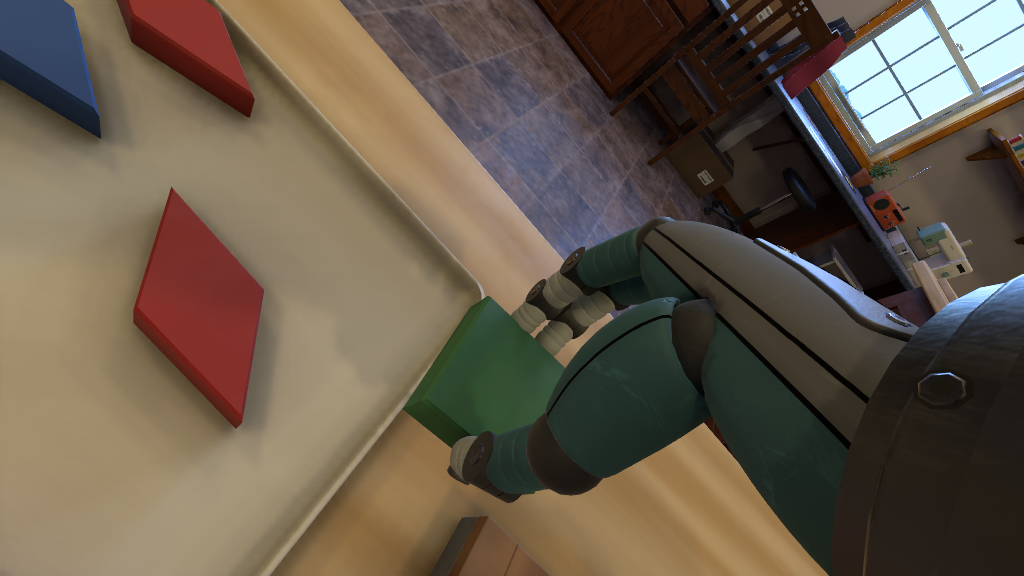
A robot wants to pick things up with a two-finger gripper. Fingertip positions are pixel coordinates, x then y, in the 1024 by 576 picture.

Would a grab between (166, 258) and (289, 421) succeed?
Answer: No

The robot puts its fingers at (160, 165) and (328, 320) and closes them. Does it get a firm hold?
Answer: No

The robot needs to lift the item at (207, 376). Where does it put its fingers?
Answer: [[109, 358], [270, 275]]

